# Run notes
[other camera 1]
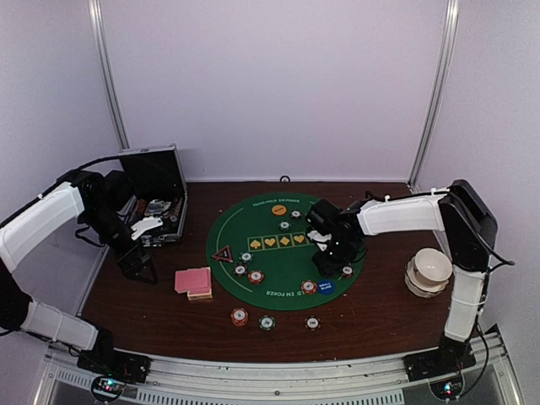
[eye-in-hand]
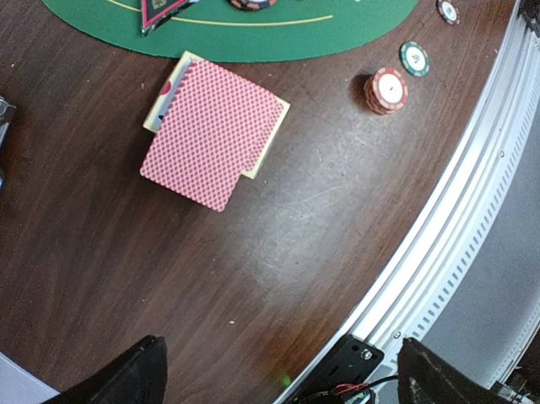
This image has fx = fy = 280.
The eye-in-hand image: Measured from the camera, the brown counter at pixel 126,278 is 0.214 metres away.
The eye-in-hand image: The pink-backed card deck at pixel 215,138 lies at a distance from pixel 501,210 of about 0.383 metres.
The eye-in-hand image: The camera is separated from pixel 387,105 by 0.226 metres.
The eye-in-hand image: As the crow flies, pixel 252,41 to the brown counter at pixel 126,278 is 0.225 metres.
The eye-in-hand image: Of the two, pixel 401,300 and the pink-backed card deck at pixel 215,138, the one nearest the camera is the pink-backed card deck at pixel 215,138.
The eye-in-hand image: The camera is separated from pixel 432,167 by 0.272 metres.
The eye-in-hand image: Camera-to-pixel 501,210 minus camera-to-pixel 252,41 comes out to 0.108 metres.
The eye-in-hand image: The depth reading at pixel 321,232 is 0.251 metres.
